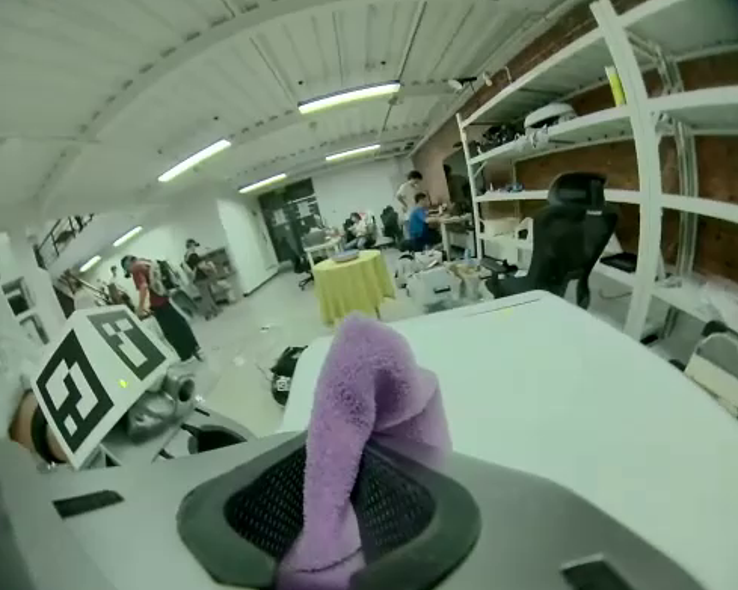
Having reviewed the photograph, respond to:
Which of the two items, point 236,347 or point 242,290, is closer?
point 236,347

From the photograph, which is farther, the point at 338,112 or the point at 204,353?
the point at 338,112

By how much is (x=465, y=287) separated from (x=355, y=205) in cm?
396.8

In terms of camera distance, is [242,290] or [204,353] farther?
[242,290]

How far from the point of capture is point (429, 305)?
2.409 meters

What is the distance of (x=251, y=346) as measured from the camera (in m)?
2.397

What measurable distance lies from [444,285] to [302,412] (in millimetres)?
2109

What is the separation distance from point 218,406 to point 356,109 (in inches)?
181.57

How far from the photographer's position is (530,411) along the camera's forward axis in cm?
24.5

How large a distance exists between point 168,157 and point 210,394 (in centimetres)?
365.7

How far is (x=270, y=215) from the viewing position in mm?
5250

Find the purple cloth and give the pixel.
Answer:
[355,420]

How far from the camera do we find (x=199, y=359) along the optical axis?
225.8 centimetres

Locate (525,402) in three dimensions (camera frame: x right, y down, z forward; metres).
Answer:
(0.214, 0.136, 0.260)

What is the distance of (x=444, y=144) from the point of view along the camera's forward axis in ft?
13.372

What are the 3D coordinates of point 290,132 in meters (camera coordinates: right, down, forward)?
(-1.288, -2.933, 3.473)

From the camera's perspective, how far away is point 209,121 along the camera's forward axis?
222.9 cm

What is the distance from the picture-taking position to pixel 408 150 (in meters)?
5.355
